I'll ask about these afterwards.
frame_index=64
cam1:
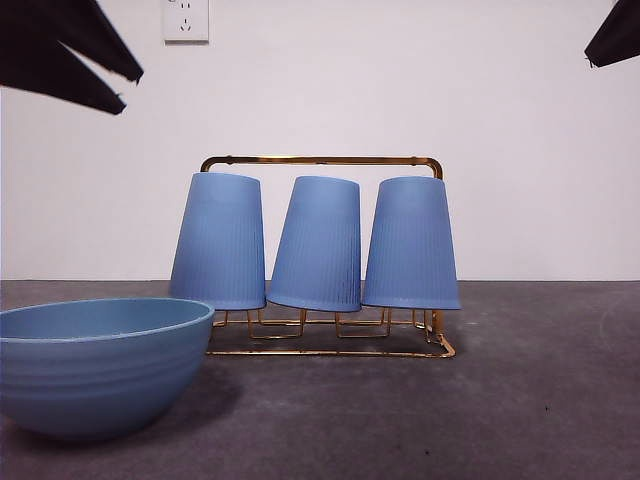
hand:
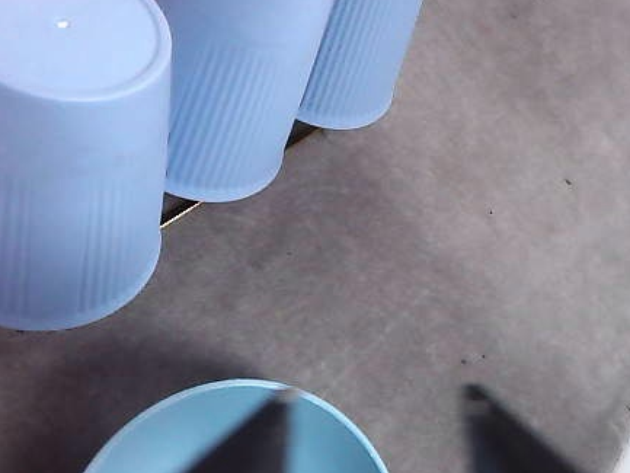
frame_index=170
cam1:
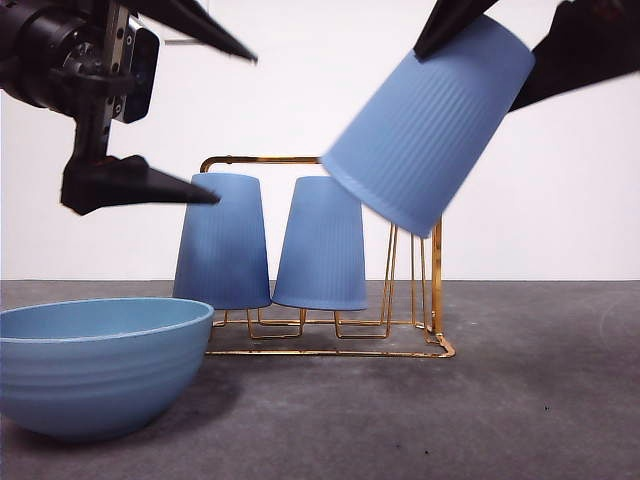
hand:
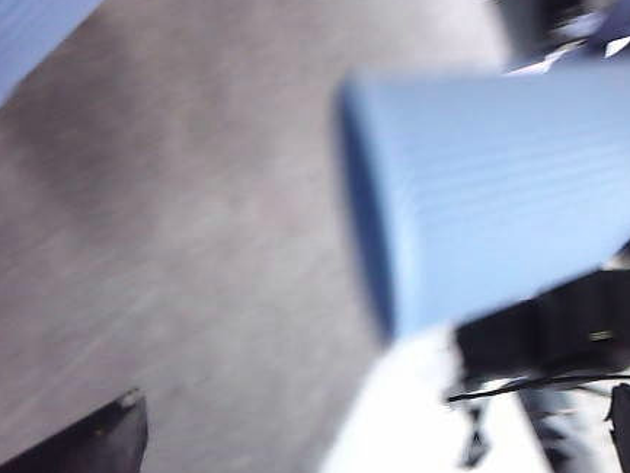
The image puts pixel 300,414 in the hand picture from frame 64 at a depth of 257 mm.
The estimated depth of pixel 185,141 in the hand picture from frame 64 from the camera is 263 mm.
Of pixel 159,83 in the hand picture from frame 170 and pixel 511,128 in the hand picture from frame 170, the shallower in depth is pixel 511,128 in the hand picture from frame 170.
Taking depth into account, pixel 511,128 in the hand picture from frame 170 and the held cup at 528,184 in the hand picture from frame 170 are 12 mm apart.
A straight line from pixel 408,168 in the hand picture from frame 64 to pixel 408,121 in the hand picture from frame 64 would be 36 mm long.
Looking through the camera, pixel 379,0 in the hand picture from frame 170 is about 560 mm away.
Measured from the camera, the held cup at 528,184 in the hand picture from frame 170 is 135 mm away.
